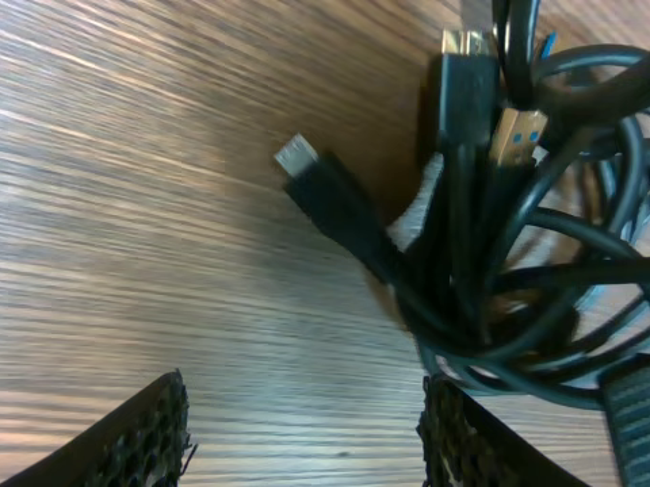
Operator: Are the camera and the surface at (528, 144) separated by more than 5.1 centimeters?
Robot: Yep
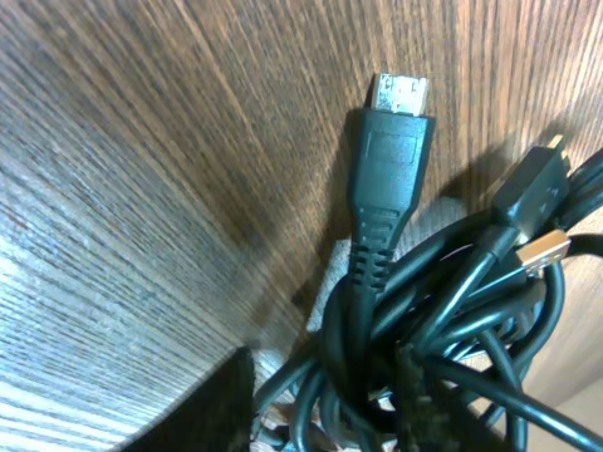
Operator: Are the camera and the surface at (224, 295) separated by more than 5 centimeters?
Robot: Yep
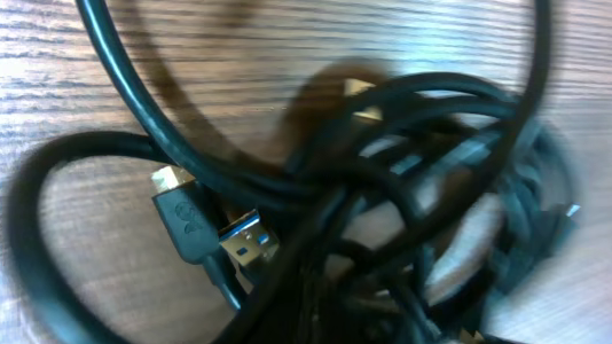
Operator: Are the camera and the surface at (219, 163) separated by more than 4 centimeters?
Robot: Yep
